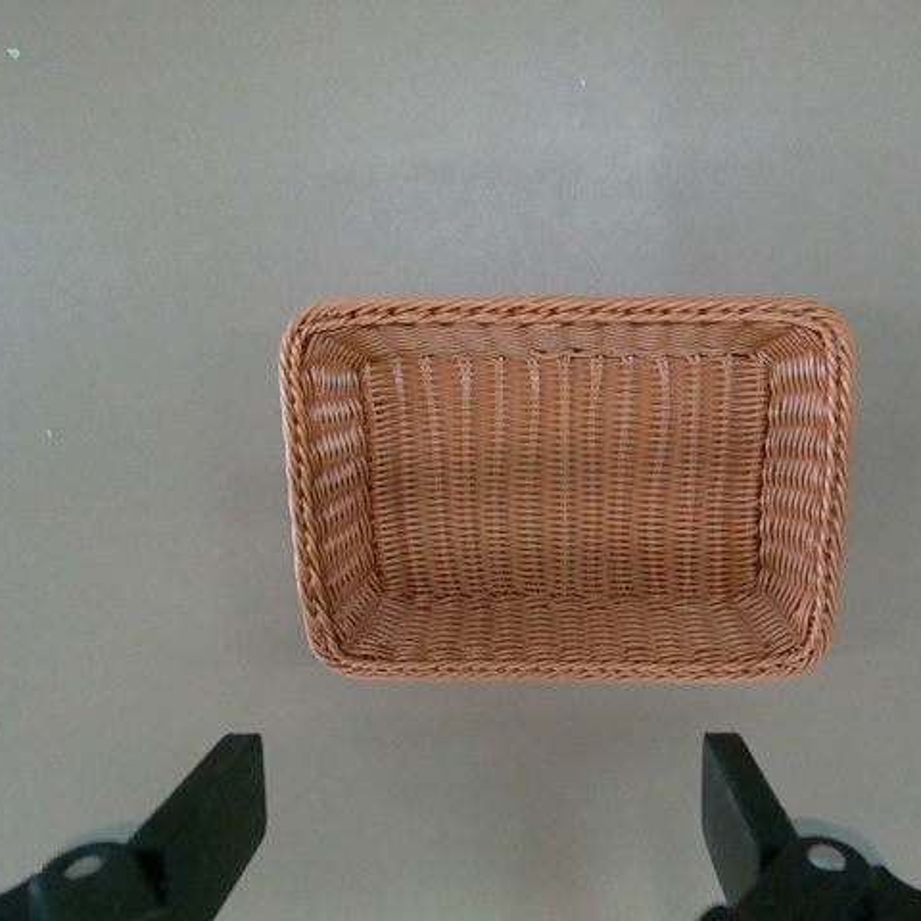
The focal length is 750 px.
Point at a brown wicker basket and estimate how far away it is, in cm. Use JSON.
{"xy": [565, 313], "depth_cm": 43.4}
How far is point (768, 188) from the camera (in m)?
0.473
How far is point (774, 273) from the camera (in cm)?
48.5
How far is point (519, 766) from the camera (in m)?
0.565
